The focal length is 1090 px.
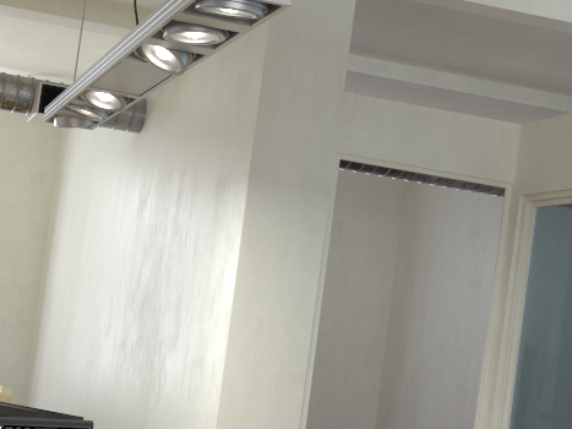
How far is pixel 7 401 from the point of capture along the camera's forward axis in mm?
9597

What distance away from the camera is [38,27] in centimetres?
1015

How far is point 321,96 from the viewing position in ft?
23.2

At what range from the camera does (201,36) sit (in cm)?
411

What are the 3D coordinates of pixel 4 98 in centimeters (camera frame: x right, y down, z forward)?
(-237, -100, 906)

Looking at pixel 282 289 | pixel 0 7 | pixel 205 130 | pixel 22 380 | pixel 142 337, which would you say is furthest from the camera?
pixel 22 380

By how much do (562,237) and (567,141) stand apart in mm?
575

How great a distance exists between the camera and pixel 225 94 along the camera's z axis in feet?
24.7

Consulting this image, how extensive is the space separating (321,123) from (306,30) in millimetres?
588

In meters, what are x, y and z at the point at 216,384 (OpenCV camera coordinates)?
(-0.43, 1.05, 6.78)

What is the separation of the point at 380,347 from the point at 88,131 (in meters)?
5.26

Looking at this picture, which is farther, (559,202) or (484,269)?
(484,269)

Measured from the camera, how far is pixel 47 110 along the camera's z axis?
618 centimetres

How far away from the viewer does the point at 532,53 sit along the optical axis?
9.66 metres

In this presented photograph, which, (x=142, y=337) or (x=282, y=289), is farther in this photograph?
(x=142, y=337)

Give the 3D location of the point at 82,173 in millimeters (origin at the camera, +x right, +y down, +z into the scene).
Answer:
(-2186, -456, 11703)

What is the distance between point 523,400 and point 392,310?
7704 millimetres

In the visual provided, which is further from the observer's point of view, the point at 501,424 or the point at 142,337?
the point at 142,337

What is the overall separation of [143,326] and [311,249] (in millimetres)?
2059

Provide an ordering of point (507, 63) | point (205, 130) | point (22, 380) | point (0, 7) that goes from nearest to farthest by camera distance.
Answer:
1. point (205, 130)
2. point (0, 7)
3. point (507, 63)
4. point (22, 380)

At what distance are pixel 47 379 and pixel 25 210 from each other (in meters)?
2.40

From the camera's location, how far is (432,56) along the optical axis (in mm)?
10024

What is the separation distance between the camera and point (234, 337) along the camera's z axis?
675 centimetres
